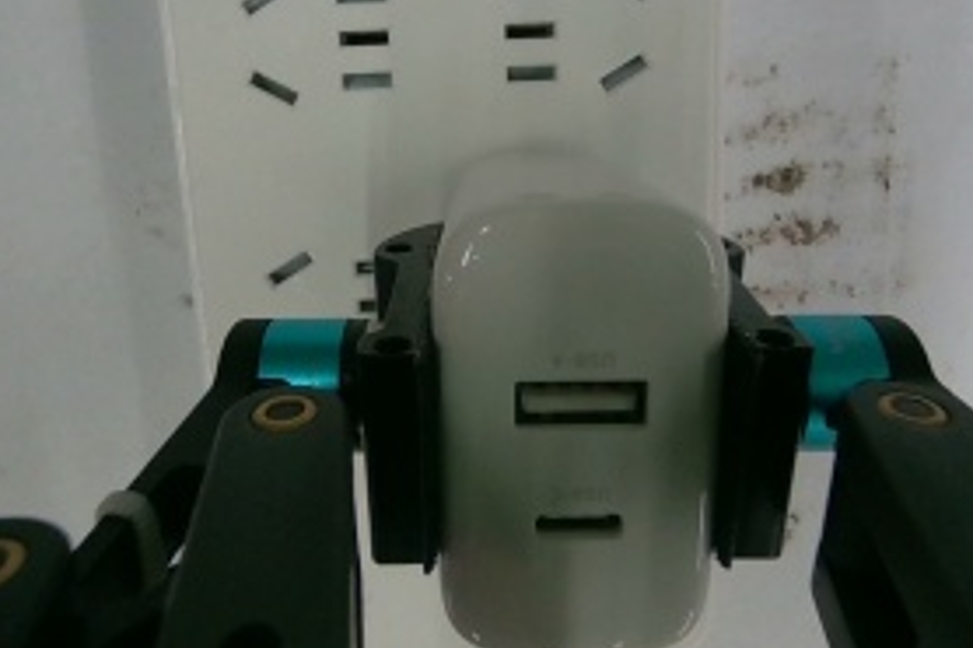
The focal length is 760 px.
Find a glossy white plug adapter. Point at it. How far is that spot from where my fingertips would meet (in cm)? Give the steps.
Where the fingertips would meet: pixel (531, 288), depth: about 11.2 cm
Glossy white plug adapter: pixel (582, 274), depth: about 7.7 cm
Forward = object depth - fingertip depth = 7.7 - 11.2 = -3.5 cm
Right of the fingertips: about 0.2 cm
Down from the fingertips: about -0.3 cm
Distance = sqrt(forward^2 + right^2 + down^2) = sqrt((-3.5)^2 + 0.2^2 + (-0.3)^2) = 3.5 cm
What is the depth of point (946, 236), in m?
0.154
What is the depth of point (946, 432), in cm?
6.8
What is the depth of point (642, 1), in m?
0.116
